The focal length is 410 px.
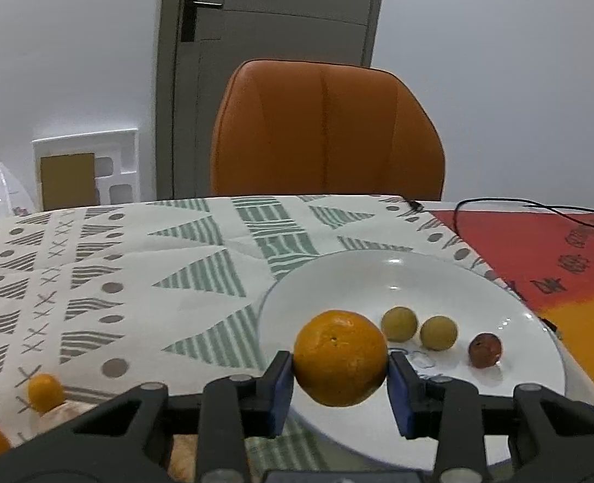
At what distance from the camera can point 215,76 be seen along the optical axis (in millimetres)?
1505

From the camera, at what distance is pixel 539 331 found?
0.255 m

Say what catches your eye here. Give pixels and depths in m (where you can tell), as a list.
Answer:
- peeled fruit [68,413]
- white plate [524,351]: 0.253 m
- orange chair [327,129]: 0.777 m

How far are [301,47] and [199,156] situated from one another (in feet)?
2.019

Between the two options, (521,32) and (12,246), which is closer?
(12,246)

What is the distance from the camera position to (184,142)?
1.596 meters

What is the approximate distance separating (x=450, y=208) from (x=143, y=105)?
1.334m

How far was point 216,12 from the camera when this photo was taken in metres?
1.380

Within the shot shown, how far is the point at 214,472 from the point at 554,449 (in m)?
0.061

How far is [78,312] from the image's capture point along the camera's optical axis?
0.913 feet

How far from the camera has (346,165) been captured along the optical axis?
800mm

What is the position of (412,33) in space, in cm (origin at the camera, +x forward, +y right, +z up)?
(133.6, 40.9, 78.8)

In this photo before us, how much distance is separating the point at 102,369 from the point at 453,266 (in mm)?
281

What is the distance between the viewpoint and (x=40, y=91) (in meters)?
1.304

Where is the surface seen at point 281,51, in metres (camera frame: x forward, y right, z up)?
(1.528, -0.077, 0.773)

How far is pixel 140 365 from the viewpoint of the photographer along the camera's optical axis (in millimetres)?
245

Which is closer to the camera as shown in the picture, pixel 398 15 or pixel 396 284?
pixel 396 284

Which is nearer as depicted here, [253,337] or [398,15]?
[253,337]
